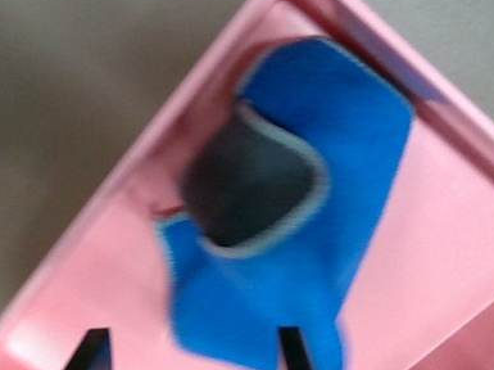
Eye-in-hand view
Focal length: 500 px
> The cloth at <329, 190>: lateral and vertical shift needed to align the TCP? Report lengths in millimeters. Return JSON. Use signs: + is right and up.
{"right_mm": 58, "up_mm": 41}
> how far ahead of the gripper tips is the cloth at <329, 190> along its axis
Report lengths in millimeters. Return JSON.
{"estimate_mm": 69}
